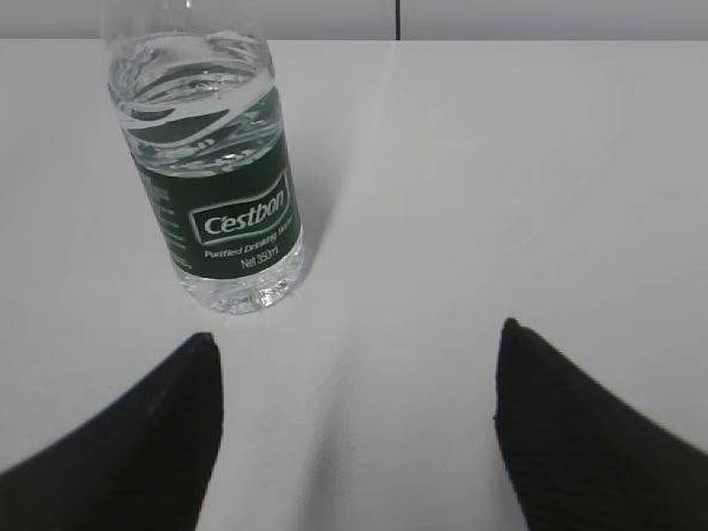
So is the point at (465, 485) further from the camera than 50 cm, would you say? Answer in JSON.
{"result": false}

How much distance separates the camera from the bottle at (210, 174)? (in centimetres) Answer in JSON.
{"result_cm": 21.2}

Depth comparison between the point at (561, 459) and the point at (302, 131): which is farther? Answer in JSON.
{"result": "point at (302, 131)"}

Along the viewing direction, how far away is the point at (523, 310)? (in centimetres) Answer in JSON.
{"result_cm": 25.7}

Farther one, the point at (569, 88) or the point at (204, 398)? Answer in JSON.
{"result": "point at (569, 88)"}

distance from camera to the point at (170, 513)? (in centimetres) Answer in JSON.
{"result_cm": 9.3}

